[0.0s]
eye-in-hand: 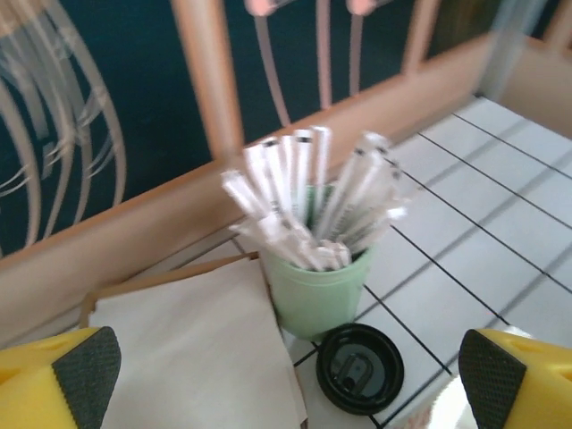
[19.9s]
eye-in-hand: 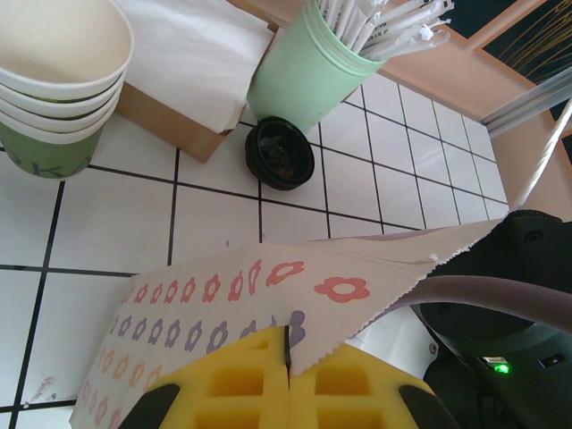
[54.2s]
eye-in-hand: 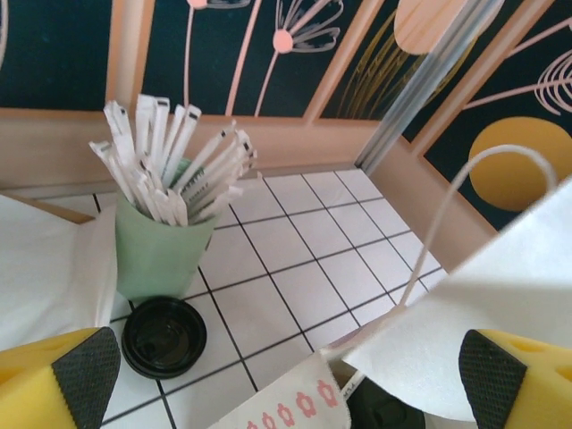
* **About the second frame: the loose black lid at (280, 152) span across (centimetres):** 8.8
